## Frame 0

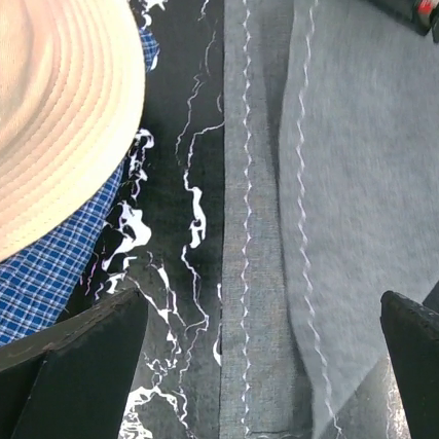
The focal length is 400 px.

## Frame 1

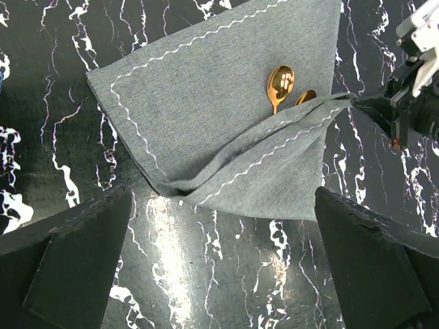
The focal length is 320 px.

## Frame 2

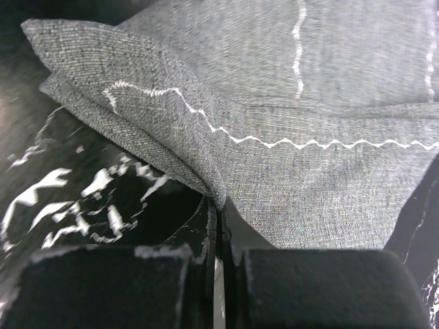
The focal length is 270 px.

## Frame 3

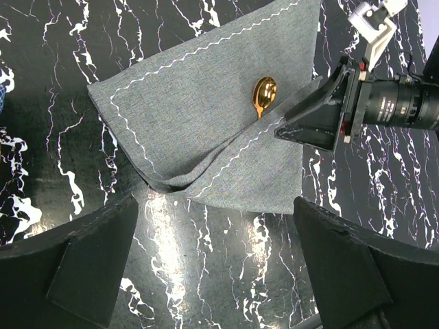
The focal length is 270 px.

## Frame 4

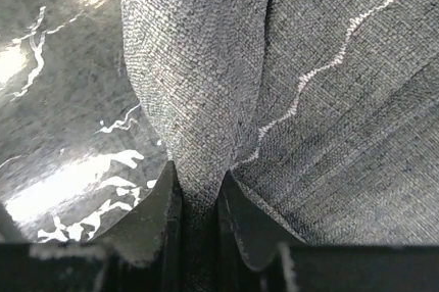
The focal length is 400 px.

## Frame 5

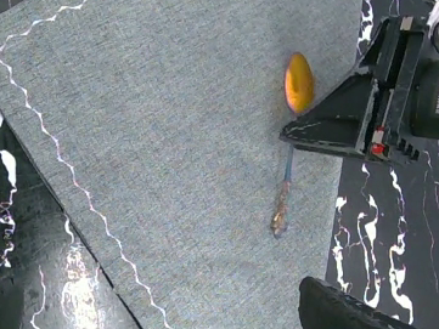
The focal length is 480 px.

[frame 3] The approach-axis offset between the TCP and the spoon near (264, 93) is 27.9 cm.
